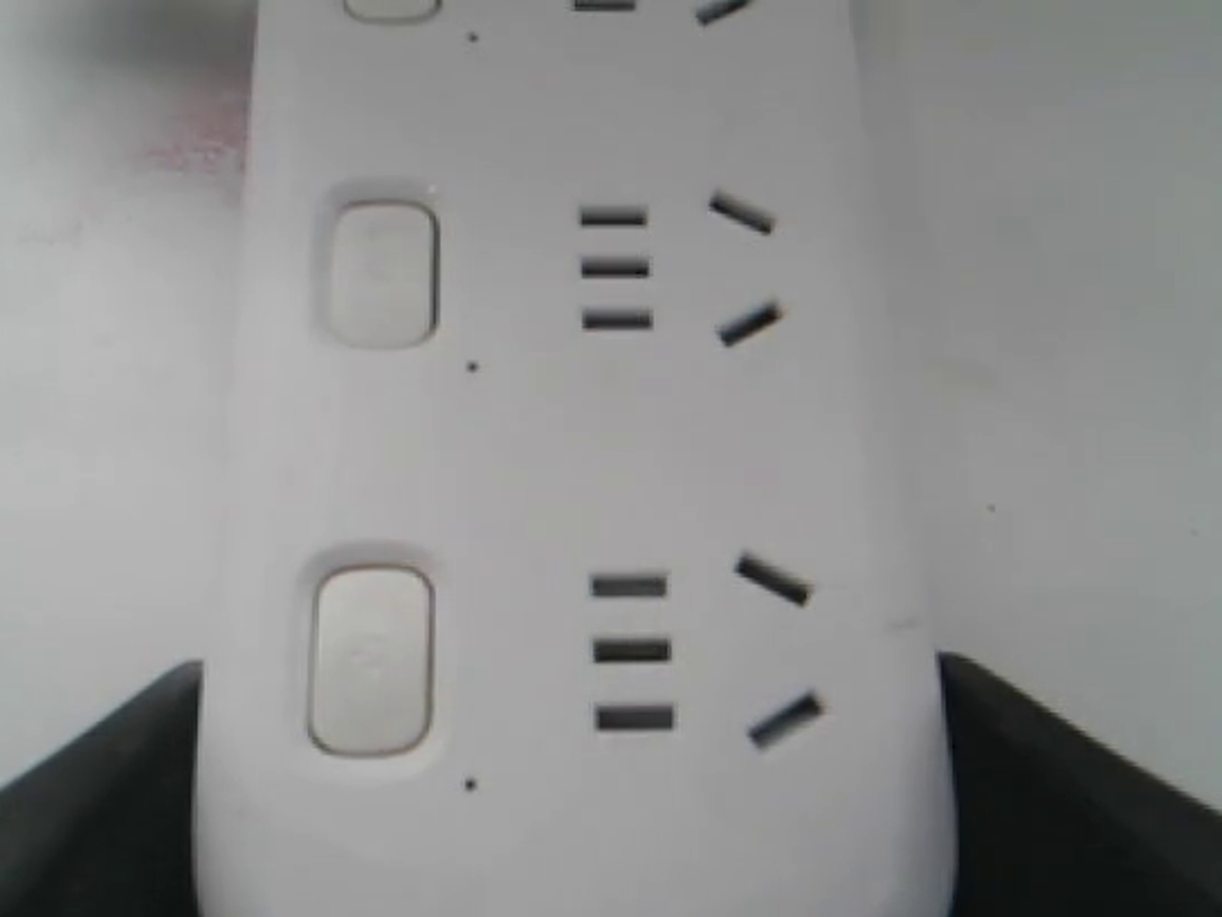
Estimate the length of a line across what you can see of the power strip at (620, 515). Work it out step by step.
Actual span ≈ 6.4 cm
Edges: (230, 515), (897, 515)
Span in the image = 897 - 230 = 667 px
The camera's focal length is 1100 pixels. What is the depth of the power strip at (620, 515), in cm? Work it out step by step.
Depth = focal length × actual span / span in the image = 1100 × 6.4 / 667 = 10.6 cm
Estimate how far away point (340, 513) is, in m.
0.104
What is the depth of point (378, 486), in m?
0.105
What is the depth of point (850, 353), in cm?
11.2
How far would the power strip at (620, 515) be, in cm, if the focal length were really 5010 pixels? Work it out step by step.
Depth = focal length × actual span / span in the image = 5010 × 6.4 / 667 = 48.1 cm
